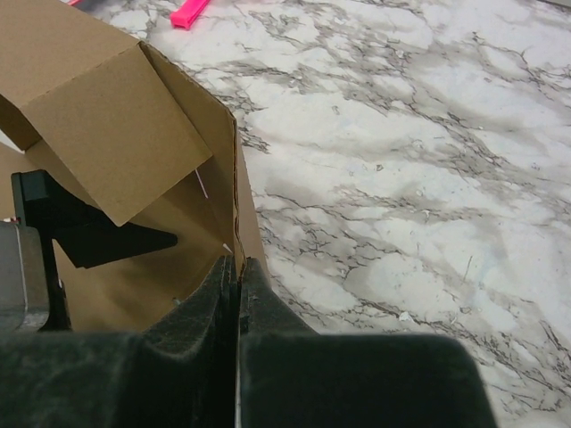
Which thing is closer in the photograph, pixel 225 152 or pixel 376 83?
pixel 225 152

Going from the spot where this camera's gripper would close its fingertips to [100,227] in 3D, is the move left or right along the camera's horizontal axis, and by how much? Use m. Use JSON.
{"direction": "left", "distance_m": 0.102}

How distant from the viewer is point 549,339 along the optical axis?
281mm

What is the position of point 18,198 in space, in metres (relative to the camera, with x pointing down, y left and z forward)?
(-0.008, 0.141, 0.193)

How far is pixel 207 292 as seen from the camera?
103mm

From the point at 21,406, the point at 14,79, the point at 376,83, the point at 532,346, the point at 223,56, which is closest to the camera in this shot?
the point at 21,406

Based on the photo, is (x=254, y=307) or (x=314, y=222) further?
(x=314, y=222)

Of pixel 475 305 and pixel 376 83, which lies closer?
pixel 475 305

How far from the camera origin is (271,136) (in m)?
0.382

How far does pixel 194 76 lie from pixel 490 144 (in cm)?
31.0

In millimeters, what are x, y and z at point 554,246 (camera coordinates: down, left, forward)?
(25, -207, 312)

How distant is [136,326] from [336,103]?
11.03 inches

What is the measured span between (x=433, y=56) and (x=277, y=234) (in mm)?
259

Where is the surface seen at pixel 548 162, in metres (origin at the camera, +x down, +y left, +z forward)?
(-0.044, -0.225, 0.348)

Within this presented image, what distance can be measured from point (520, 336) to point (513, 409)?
0.049 metres

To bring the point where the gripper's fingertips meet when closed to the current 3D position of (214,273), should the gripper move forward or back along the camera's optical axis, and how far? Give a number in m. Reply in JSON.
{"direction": "back", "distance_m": 0.029}

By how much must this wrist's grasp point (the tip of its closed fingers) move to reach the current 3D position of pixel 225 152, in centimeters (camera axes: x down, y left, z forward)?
(-4.7, 1.0, 2.4)

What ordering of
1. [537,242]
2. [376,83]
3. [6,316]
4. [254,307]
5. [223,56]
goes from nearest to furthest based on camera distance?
[254,307] < [6,316] < [537,242] < [376,83] < [223,56]

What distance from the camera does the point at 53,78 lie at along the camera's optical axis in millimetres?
146

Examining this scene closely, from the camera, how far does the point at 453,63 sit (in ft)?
1.346

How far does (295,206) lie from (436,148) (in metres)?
0.140

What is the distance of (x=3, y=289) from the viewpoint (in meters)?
0.123

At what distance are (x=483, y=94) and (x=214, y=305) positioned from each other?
1.271 feet

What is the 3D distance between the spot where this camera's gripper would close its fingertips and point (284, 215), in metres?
0.193

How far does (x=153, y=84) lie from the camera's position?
0.164 metres

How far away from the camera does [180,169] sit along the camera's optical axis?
17.3 centimetres

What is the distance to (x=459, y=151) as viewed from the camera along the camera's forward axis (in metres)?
0.359
